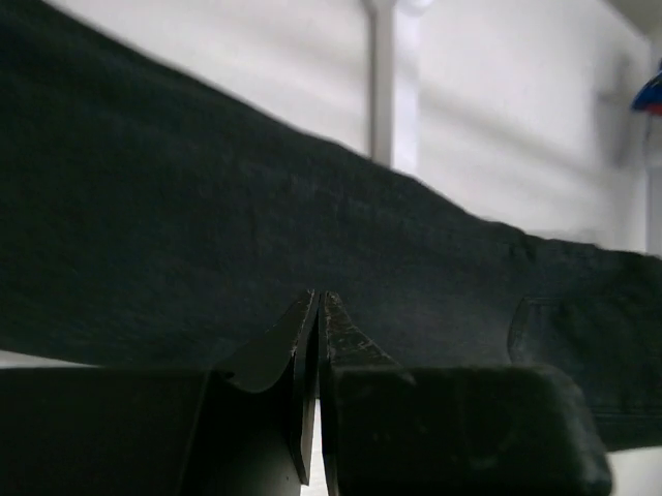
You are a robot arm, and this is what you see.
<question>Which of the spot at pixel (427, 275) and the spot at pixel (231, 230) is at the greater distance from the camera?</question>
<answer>The spot at pixel (427, 275).</answer>
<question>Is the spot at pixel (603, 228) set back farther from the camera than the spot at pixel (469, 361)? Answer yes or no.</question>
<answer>Yes.</answer>
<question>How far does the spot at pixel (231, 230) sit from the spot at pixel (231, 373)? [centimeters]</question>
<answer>18.0 centimeters.</answer>
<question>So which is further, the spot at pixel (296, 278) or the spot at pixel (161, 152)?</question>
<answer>The spot at pixel (296, 278).</answer>
